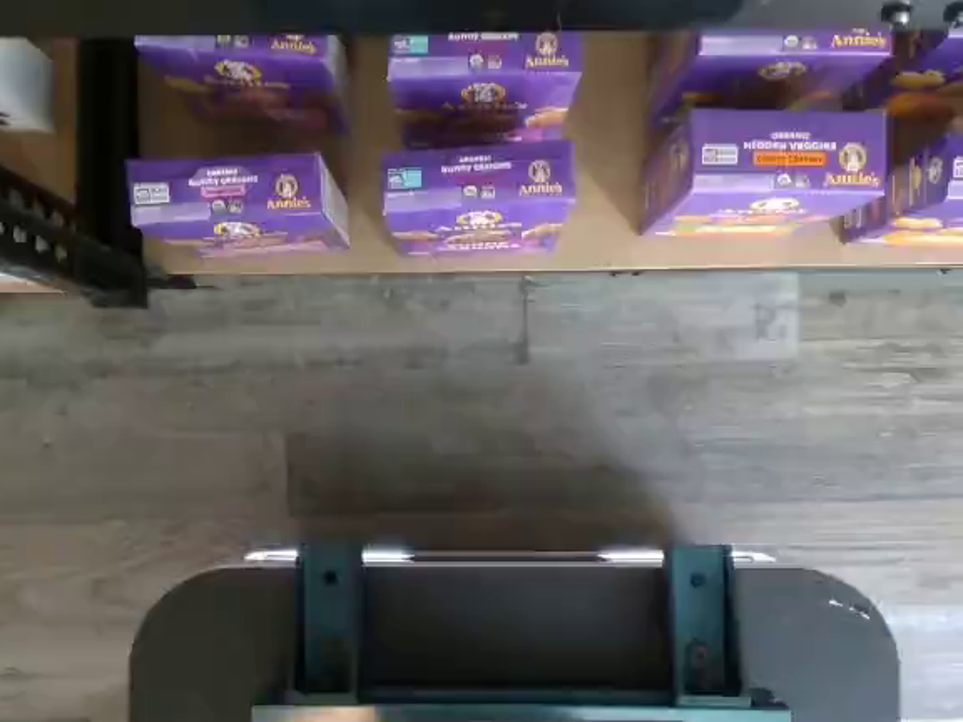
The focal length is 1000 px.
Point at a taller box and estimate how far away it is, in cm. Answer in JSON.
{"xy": [470, 87], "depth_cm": 74.0}
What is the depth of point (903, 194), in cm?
79.2
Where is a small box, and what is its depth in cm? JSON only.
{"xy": [470, 199], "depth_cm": 72.3}
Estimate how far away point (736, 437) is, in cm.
99.3
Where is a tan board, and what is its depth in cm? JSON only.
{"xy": [601, 241], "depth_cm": 92.5}
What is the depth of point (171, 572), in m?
1.012
